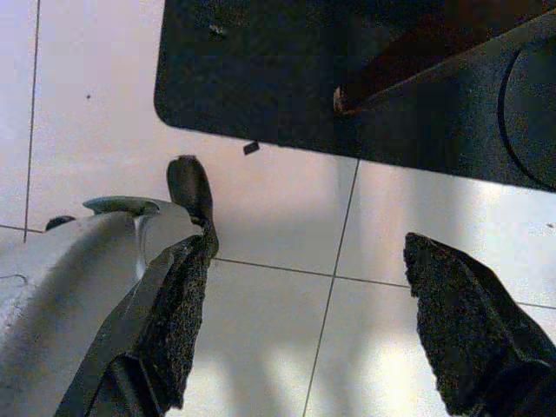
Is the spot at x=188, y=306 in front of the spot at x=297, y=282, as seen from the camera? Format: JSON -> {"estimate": true}
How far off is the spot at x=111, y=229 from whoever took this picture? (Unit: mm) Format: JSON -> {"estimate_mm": 235}
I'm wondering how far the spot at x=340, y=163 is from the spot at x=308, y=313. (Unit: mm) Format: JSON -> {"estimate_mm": 308}
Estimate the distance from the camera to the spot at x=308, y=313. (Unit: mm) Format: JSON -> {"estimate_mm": 716}
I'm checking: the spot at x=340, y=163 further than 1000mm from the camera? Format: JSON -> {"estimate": false}
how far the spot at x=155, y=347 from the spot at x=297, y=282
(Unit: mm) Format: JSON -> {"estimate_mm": 653}
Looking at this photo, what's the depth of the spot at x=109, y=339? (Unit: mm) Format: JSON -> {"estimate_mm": 70}
